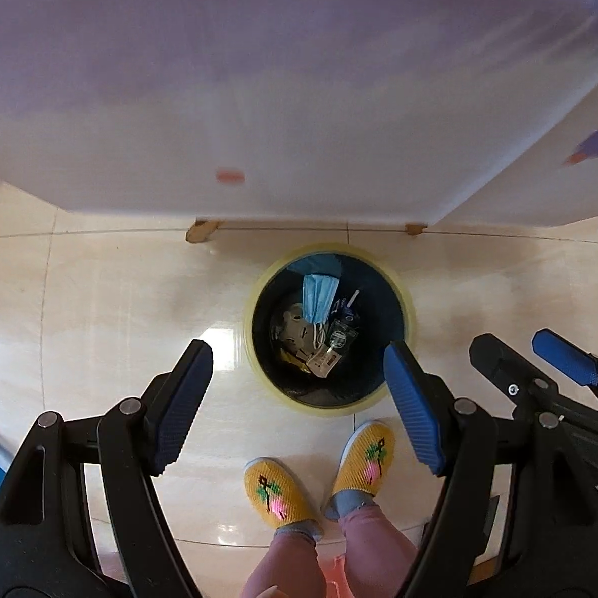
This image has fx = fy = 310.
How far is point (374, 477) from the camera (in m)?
0.53
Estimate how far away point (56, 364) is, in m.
0.58
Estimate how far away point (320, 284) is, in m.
0.56
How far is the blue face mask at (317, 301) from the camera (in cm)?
59.4
